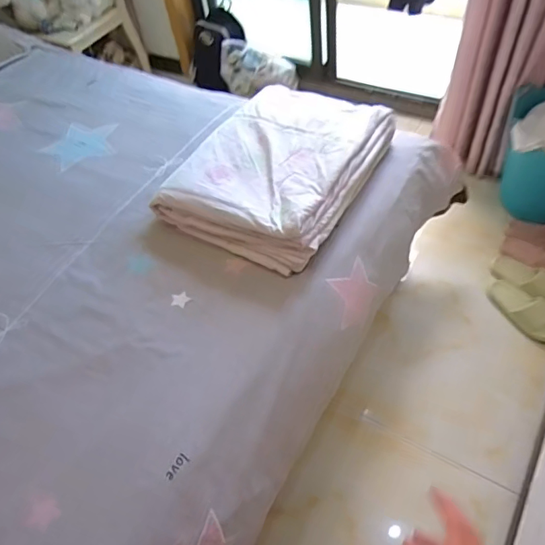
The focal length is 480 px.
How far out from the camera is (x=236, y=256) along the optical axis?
1.13 meters

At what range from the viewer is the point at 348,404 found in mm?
1433

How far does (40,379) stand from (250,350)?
0.44 m

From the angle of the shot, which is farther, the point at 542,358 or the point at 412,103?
the point at 412,103

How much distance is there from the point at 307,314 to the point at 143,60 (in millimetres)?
1869

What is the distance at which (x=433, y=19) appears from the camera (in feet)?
6.25

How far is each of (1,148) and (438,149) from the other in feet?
4.35

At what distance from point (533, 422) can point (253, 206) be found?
935 millimetres

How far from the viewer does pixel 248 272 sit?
111.2cm

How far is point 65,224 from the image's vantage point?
143.7 cm

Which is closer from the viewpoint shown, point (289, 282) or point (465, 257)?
point (289, 282)

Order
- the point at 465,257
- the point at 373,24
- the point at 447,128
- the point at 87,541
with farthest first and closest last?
the point at 373,24
the point at 447,128
the point at 465,257
the point at 87,541

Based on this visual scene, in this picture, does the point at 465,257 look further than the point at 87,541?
Yes

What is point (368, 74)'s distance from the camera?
2.11 meters

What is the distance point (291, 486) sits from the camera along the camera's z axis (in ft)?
4.30

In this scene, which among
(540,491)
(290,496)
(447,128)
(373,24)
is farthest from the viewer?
(373,24)

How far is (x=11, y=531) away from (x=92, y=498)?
0.14m

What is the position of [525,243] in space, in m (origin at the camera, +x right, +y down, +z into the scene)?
(0.835, -0.097, 1.589)

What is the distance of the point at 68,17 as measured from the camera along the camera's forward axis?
6.310ft

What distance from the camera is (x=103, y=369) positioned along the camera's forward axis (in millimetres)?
1009

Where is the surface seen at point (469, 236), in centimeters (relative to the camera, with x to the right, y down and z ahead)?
(68.5, -12.5, 166.6)

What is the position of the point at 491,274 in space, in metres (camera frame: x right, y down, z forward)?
(0.711, 0.005, 1.561)

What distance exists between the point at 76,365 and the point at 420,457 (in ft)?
3.06
